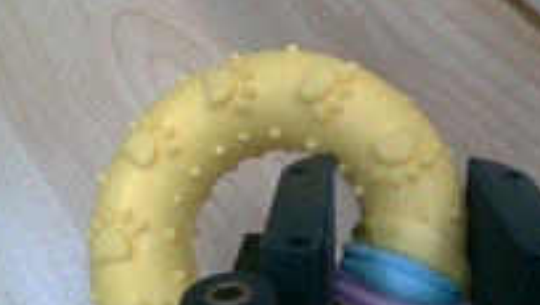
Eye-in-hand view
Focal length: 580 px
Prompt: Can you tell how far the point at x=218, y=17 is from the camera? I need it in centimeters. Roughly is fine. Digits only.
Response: 19

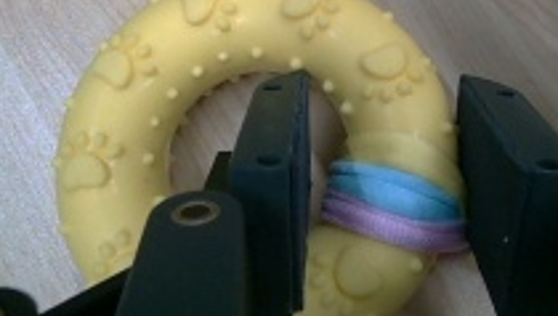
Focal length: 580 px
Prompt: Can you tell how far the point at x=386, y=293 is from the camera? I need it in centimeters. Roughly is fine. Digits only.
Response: 9

